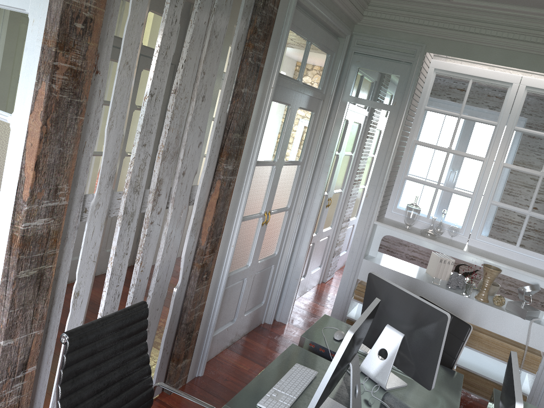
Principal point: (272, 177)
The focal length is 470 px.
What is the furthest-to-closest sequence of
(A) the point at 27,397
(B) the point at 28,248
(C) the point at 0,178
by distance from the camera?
(C) the point at 0,178 > (A) the point at 27,397 > (B) the point at 28,248

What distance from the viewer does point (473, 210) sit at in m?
4.00

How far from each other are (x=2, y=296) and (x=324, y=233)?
3.89 meters

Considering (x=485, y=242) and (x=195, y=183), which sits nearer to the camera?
(x=485, y=242)

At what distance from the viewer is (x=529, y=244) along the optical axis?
385cm

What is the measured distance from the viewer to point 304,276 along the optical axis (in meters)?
5.12

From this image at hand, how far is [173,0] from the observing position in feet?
6.73

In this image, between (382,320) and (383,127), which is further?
(383,127)

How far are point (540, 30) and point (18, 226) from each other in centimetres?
354

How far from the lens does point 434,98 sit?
413 centimetres

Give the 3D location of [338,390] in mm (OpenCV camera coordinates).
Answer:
(311, 1001, 2209)

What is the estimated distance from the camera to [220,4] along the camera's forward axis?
2357mm

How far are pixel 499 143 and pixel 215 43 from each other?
266 cm

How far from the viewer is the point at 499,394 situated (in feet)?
8.43

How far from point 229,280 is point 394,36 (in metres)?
2.39

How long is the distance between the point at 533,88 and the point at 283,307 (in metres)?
2.86

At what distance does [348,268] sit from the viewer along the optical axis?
13.6ft

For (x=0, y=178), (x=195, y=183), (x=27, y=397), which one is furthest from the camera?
(x=195, y=183)

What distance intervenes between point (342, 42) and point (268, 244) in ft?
5.91

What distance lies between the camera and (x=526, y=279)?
372 centimetres

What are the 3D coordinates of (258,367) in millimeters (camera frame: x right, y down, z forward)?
(-103, 1447, 3578)

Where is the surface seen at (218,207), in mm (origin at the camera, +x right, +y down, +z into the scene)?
(-325, 181, 2859)

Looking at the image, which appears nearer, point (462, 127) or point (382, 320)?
point (382, 320)
